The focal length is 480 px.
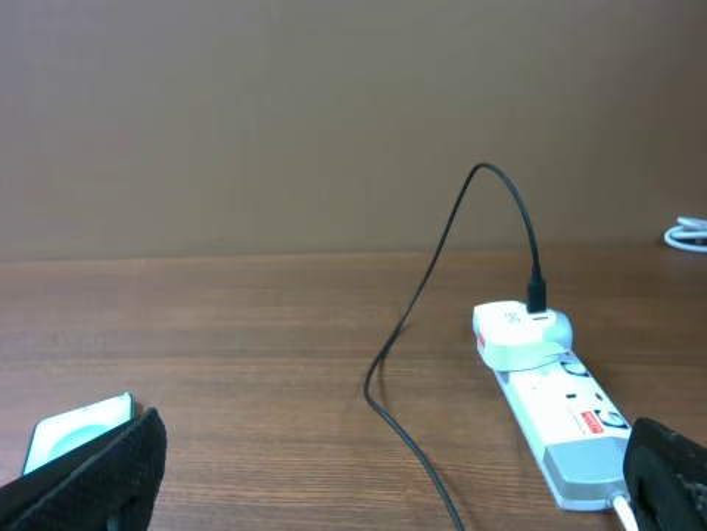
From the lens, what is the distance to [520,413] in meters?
0.329

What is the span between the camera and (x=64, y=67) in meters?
0.597

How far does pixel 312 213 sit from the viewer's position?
25.04 inches

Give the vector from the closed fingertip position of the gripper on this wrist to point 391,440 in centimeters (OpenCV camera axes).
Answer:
(1.9, 8.9, 24.3)

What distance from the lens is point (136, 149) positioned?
0.630 metres

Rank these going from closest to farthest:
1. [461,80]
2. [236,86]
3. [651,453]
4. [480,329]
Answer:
[651,453]
[480,329]
[461,80]
[236,86]

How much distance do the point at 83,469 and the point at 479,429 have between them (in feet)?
1.002

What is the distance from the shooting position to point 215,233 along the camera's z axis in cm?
66.7

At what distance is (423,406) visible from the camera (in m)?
0.365

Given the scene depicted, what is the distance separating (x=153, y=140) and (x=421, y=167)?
0.338 metres

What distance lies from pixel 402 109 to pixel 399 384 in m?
0.331

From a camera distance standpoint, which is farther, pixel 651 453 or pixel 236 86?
pixel 236 86

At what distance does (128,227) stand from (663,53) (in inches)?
27.54

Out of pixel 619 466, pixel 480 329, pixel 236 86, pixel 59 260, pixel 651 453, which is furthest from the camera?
pixel 59 260

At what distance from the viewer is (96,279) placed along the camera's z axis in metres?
0.639

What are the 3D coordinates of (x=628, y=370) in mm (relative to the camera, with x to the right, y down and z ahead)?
(228, 87, 375)

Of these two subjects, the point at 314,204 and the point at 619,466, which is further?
the point at 314,204

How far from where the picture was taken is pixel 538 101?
21.20 inches

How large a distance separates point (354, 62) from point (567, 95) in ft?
0.820

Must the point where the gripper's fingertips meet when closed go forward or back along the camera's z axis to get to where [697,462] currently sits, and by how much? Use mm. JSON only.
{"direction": "back", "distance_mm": 26}

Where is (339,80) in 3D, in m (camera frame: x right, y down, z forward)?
(-0.015, -0.216, 0.560)

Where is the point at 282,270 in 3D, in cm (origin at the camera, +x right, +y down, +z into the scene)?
(-8.8, 0.7, 61.5)

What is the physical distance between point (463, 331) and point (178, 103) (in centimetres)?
43.3

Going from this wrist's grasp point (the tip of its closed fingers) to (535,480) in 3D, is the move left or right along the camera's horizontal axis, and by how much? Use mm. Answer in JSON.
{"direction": "right", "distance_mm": 108}

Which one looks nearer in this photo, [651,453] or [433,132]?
[651,453]

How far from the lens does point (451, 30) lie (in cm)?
52.0

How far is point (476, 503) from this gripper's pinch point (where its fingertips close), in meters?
0.229
